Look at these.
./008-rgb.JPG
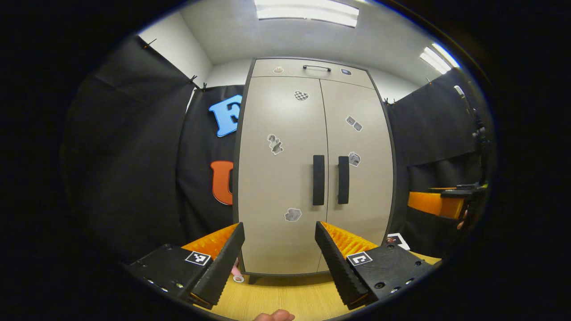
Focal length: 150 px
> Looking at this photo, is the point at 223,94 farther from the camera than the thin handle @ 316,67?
Yes.
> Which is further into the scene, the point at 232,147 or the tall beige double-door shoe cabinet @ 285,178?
point at 232,147
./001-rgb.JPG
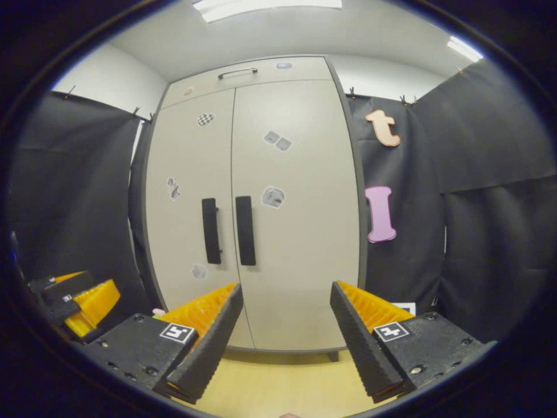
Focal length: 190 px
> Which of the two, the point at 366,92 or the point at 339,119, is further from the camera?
point at 366,92
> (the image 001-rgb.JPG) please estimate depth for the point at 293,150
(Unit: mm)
372
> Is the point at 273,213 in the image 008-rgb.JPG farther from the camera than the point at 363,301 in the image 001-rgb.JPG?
Yes.
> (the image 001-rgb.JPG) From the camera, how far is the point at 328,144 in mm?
362
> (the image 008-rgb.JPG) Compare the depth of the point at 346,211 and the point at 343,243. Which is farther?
point at 346,211
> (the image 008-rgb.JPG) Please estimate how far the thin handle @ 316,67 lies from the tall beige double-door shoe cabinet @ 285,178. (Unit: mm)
472
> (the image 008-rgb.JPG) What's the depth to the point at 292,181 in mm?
363
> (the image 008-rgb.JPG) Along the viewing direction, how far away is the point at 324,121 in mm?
388
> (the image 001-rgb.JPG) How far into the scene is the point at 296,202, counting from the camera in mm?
370
